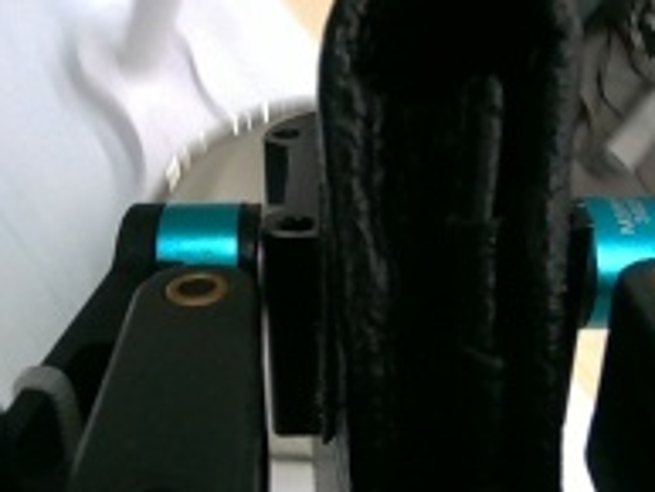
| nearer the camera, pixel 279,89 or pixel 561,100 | Pixel 561,100 |
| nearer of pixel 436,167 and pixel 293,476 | Pixel 436,167 |
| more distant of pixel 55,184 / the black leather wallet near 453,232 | Pixel 55,184 |
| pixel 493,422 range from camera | 0.074m |
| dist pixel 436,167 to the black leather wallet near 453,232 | 0.007m |
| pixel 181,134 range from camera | 0.340m |
